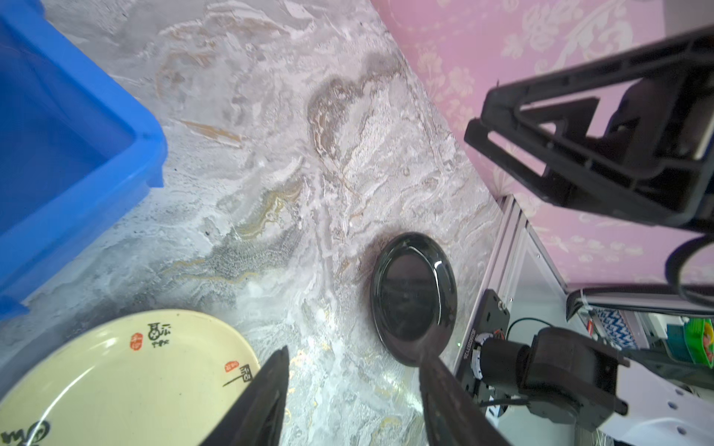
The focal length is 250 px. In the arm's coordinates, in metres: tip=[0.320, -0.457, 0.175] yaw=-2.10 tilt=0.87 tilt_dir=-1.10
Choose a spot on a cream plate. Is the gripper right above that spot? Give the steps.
Cream plate: at (150, 378)
Spot straight below the gripper: (254, 316)
Error right in the picture ≈ -0.068 m
Error up in the picture ≈ -0.035 m
Picture right, in the arm's axes = (cos(yaw), sin(yaw)) = (cos(-2.10), sin(-2.10)) = (-0.505, -0.863)
Picture up, in the arm's axes = (-sin(yaw), cos(yaw)) = (0.863, -0.505)
Move = error right × picture right + error up × picture up = -0.068 × (-0.505, -0.863) + (-0.035) × (0.863, -0.505) = (0.004, 0.076) m
Goal = tip + move = (0.320, -0.457) + (0.004, 0.076) = (0.324, -0.381) m
Distance to move = √(0.004² + 0.076²) = 0.076 m
Lined up (within 0.02 m)? 0.076 ≥ 0.02, so no
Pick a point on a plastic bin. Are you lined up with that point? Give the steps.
Plastic bin: at (83, 149)
Spot straight below the gripper: (254, 316)
Error right in the picture ≈ -0.126 m
Error up in the picture ≈ 0.113 m
Picture right, in the arm's axes = (cos(yaw), sin(yaw)) = (cos(-2.10), sin(-2.10)) = (-0.505, -0.863)
Picture up, in the arm's axes = (-sin(yaw), cos(yaw)) = (0.863, -0.505)
Move = error right × picture right + error up × picture up = -0.126 × (-0.505, -0.863) + 0.113 × (0.863, -0.505) = (0.161, 0.052) m
Goal = tip + move = (0.320, -0.457) + (0.161, 0.052) = (0.481, -0.405) m
Distance to move = √(0.161² + 0.052²) = 0.169 m
Lined up (within 0.02 m)? 0.169 ≥ 0.02, so no
